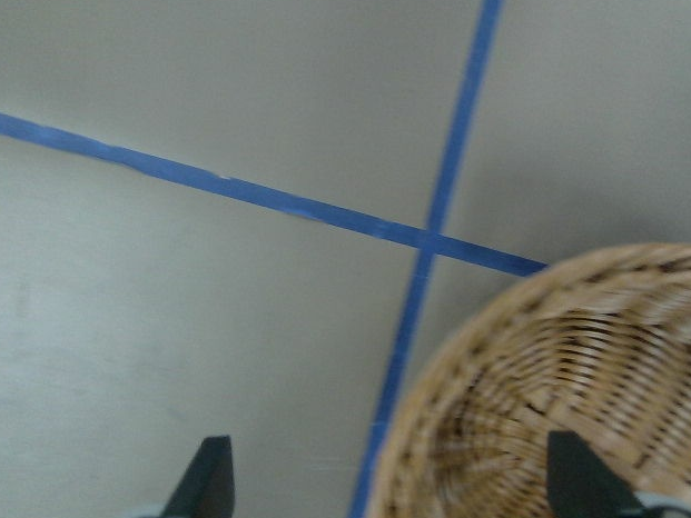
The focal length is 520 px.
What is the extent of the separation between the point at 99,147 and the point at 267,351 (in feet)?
0.431

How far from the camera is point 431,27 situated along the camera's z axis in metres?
0.251

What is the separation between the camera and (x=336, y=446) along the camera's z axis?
28.1 cm

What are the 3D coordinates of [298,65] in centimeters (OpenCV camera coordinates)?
(-2.3, -9.4, 25.1)

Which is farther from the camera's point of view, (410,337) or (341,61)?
(410,337)

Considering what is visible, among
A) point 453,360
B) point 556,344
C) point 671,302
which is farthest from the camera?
point 556,344

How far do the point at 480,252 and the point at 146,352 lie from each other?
0.593ft

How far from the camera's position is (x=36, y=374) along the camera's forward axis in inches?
10.55

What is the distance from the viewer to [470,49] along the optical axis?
25.3 centimetres

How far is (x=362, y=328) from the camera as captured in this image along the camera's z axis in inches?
10.70

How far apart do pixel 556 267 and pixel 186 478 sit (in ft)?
0.514

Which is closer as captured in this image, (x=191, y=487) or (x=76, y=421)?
(x=191, y=487)

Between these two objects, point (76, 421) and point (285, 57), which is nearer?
point (285, 57)

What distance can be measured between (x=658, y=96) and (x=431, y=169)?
0.122 meters

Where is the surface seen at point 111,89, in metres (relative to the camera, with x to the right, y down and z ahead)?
(-0.112, -0.082, 0.249)

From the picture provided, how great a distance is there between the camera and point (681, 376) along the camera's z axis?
27.4cm

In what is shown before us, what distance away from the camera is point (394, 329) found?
10.73 inches

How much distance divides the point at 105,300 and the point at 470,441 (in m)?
0.203

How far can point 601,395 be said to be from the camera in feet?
0.900

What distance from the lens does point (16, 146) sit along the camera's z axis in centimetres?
25.1

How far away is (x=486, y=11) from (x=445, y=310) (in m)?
0.150

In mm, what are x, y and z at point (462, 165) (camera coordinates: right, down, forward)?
(59, -48, 262)

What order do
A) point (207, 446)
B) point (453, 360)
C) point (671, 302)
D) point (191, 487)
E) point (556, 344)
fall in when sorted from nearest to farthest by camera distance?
point (191, 487)
point (207, 446)
point (453, 360)
point (671, 302)
point (556, 344)
